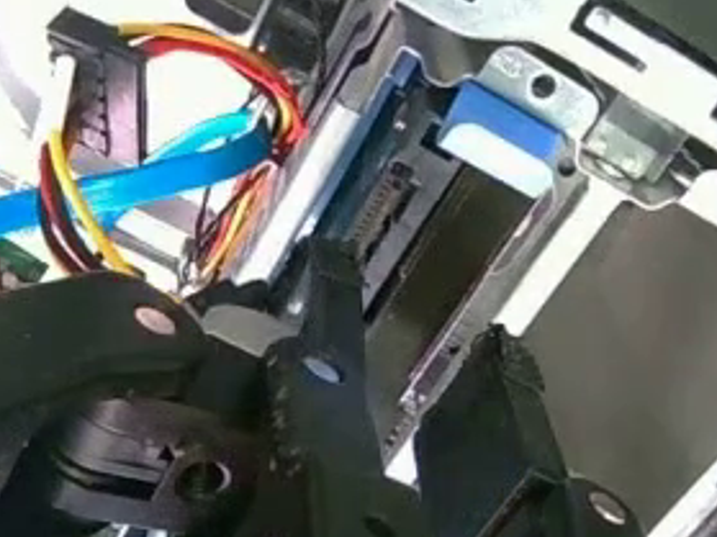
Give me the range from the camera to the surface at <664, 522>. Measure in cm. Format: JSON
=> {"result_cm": 16.5}
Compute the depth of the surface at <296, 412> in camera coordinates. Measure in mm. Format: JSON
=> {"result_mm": 108}
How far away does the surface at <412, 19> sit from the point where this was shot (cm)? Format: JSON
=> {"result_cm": 16.2}
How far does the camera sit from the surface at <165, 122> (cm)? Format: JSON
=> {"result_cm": 31.0}
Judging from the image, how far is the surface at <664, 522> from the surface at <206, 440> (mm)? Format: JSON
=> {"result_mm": 92}
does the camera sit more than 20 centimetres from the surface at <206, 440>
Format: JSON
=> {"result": false}
